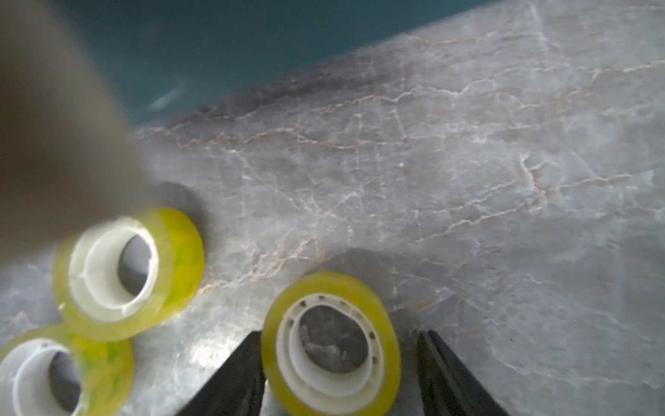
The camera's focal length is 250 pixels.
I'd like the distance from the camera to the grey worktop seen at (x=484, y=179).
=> The depth is 0.102 m.
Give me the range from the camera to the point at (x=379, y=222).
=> Roughly 0.104 m from the viewpoint.
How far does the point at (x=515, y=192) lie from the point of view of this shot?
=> The camera is 0.100 m from the point at (x=515, y=192).
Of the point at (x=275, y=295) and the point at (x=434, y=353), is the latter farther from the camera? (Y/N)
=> N
